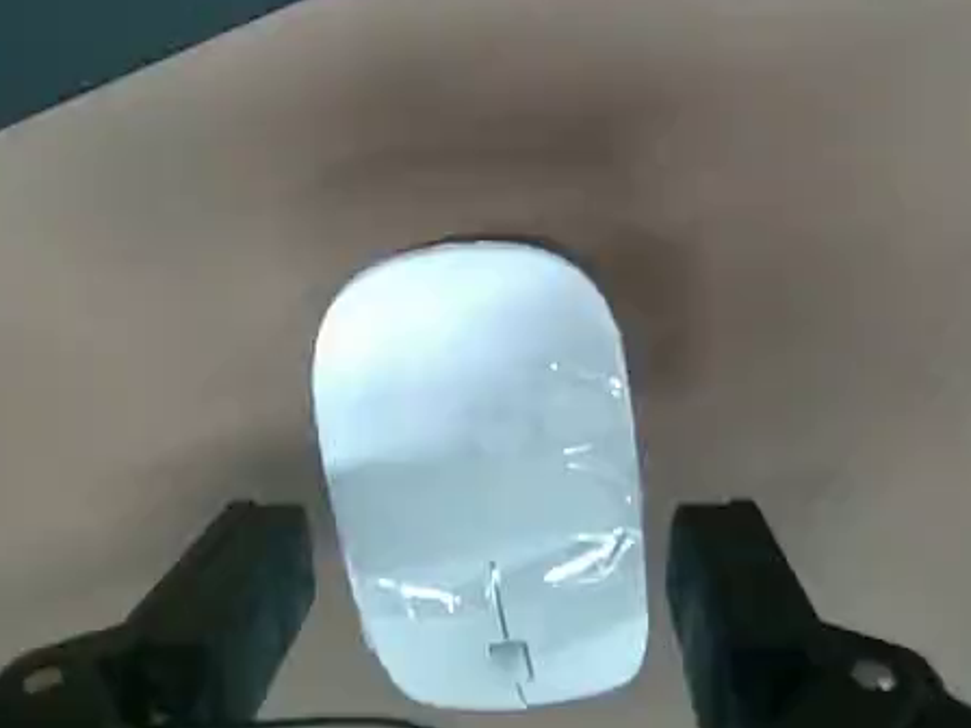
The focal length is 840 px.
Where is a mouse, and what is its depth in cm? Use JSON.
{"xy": [473, 421], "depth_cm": 15.1}
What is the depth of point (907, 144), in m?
0.15
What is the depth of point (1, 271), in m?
0.16
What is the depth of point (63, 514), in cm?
18.0
